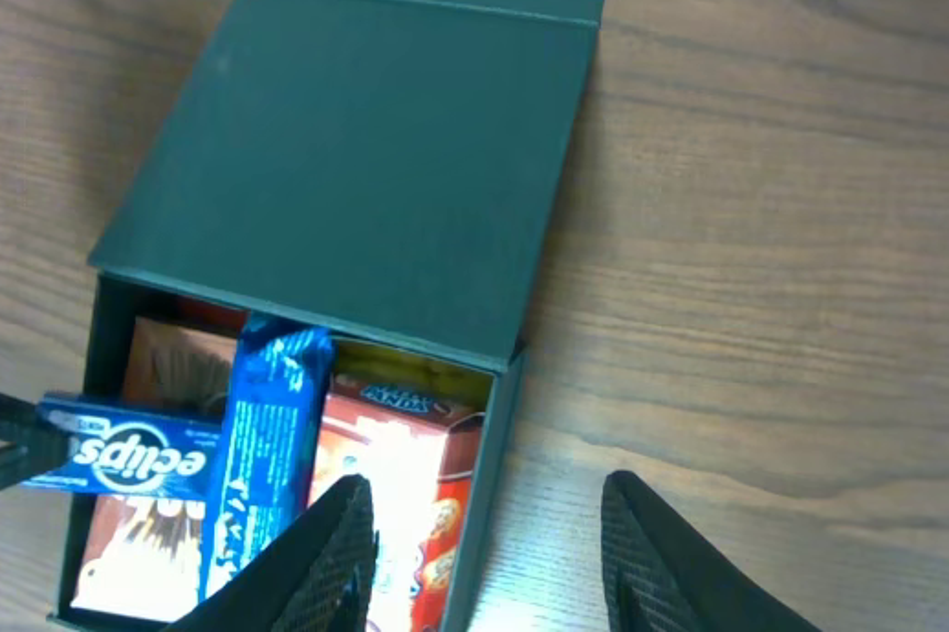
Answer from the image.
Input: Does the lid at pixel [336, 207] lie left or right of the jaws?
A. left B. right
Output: A.
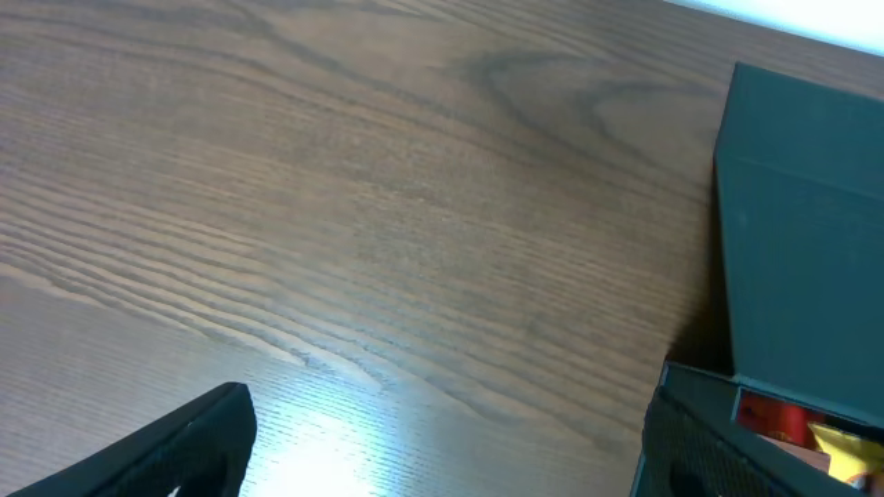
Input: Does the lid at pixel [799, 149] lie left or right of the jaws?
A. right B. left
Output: A.
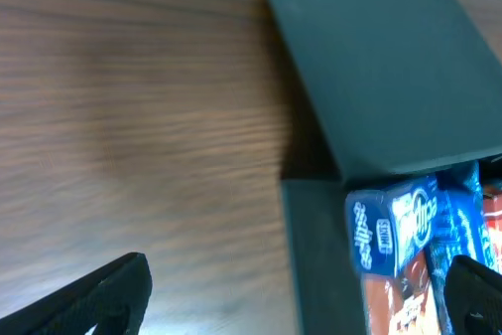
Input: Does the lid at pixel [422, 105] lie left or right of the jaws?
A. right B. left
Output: A.
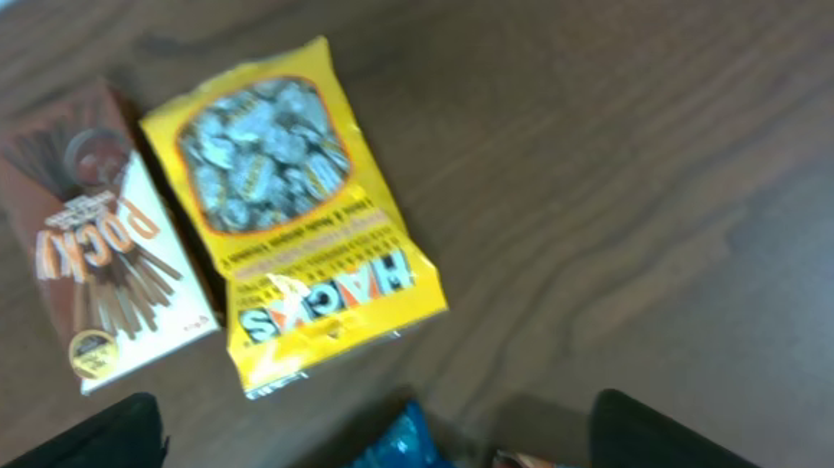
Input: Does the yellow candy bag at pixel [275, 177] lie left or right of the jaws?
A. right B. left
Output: B.
